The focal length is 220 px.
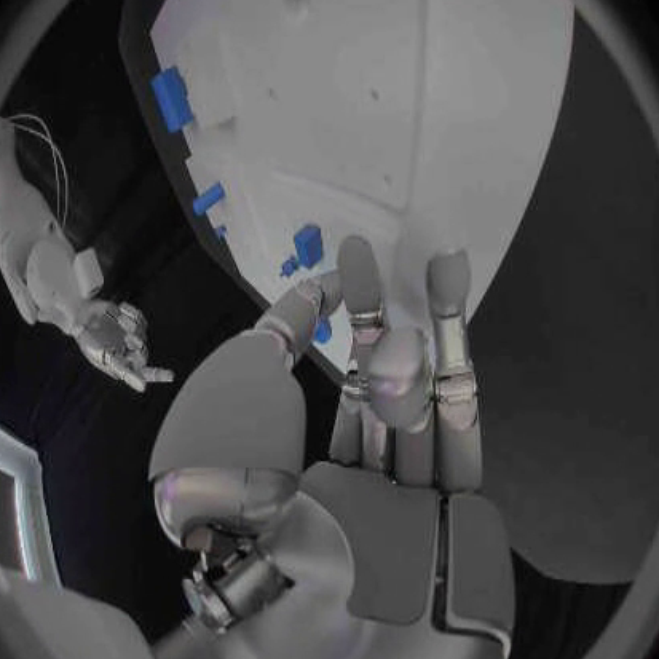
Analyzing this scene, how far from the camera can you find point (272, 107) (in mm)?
100

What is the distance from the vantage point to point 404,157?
71mm

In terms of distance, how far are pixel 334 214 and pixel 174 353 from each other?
981mm

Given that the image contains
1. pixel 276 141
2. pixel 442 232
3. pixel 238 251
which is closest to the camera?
pixel 442 232

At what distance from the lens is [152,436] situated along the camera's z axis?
2.126ft

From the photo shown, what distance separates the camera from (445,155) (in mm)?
64

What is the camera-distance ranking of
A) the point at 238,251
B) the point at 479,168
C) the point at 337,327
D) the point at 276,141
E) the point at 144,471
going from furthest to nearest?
the point at 144,471 > the point at 238,251 > the point at 337,327 > the point at 276,141 > the point at 479,168

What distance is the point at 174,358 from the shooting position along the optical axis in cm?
80.1

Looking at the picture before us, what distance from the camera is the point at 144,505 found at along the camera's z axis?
52.5cm

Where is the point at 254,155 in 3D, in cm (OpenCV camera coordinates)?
(-5.7, -10.9, 14.5)

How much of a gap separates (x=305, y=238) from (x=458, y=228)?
0.086m

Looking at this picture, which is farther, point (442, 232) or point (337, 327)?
point (337, 327)

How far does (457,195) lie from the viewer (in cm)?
7.0

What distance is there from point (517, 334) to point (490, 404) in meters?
0.060

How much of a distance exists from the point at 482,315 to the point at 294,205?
0.441 ft

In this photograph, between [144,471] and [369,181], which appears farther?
[144,471]

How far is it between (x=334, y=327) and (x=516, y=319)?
166 mm

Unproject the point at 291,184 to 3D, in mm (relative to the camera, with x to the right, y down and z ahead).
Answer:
(-26, -80, 137)

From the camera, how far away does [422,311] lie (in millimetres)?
122

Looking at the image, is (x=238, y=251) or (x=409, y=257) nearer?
(x=409, y=257)

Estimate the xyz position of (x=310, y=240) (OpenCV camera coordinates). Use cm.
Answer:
(-1.2, -4.4, 13.1)

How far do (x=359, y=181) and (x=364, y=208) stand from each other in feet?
0.051

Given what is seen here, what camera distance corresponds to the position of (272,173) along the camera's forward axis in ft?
0.471
